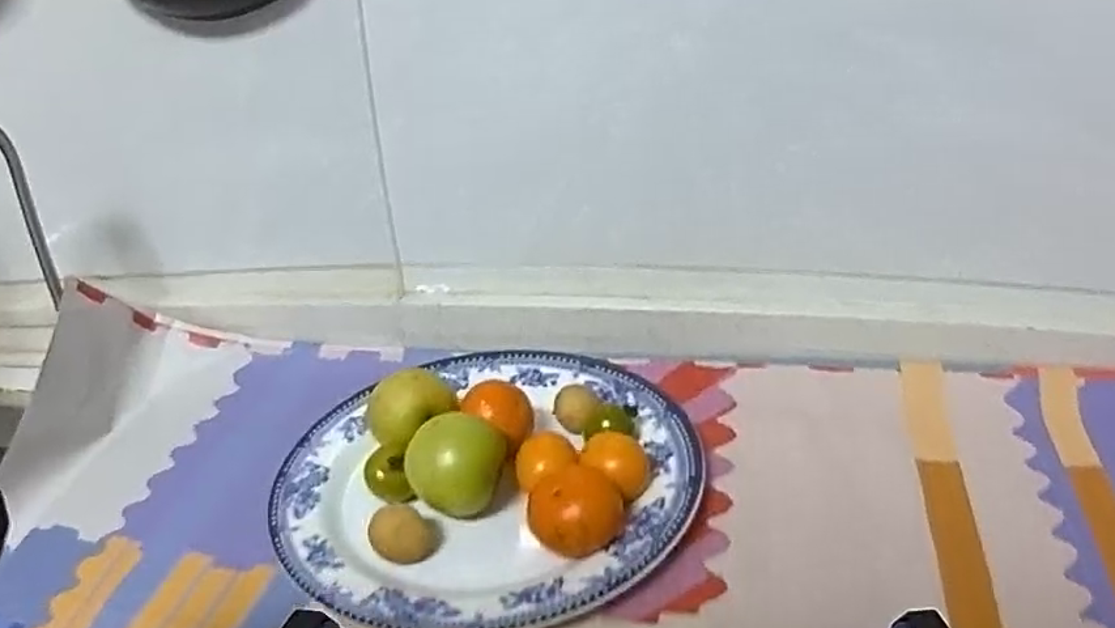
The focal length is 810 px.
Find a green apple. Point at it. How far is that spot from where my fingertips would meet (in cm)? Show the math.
Where the fingertips would meet: at (621, 616), depth ≈ 12.9 cm
Green apple: at (454, 459), depth ≈ 36.1 cm
Forward = object depth - fingertip depth = 36.1 - 12.9 = 23.2 cm
Right of the fingertips ≈ -7.4 cm
Down from the fingertips ≈ -0.7 cm
Total distance = sqrt(forward^2 + right^2 + down^2) = sqrt(23.2^2 + (-7.4)^2 + (-0.7)^2) = 24.4 cm
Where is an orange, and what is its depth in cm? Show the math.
Pixel: (577, 512)
Edge pixels: (539, 541), (609, 482)
Size in the image = sqrt((609 - 539)^2 + (541 - 482)^2) = 92 px
True size ≈ 4.0 cm
Depth = focal length * true size / size in the image = 810 * 4.0 / 92 = 35.2 cm
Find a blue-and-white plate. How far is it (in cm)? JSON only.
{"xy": [489, 582], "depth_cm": 34.3}
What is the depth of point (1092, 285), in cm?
42.3
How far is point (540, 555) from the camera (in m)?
0.357
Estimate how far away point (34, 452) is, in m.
0.420
